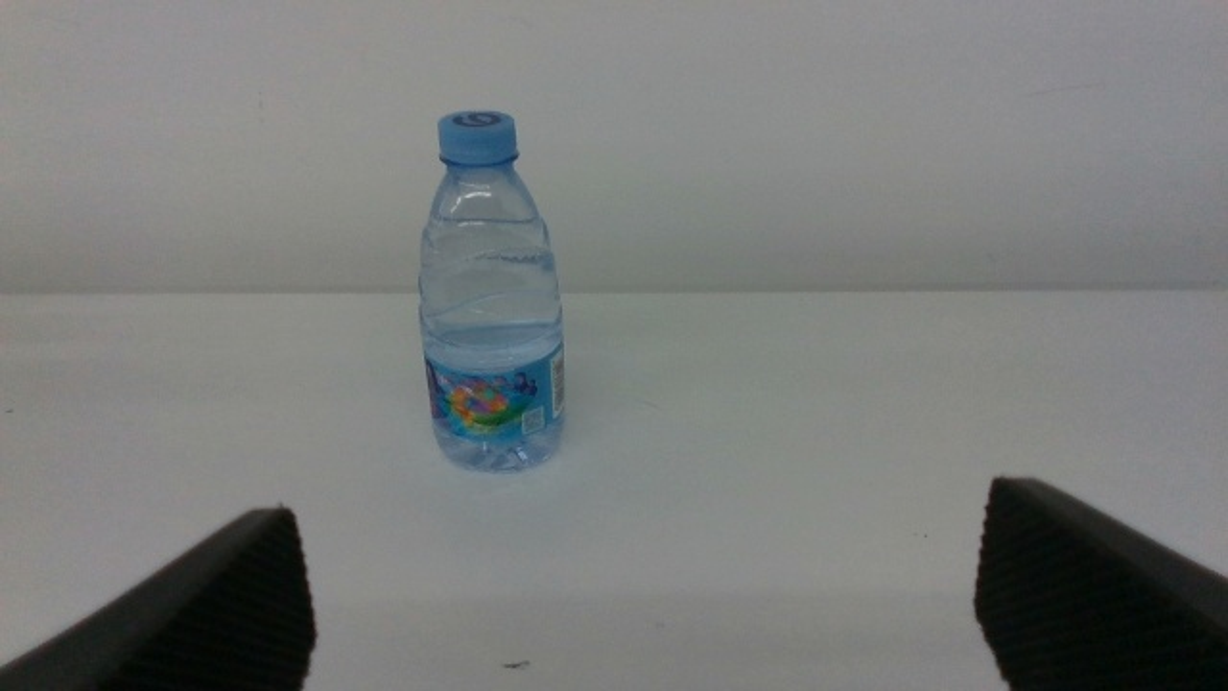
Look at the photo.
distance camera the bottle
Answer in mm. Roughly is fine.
362 millimetres
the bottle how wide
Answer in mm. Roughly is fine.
59 millimetres
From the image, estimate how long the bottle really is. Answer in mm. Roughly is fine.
160 millimetres
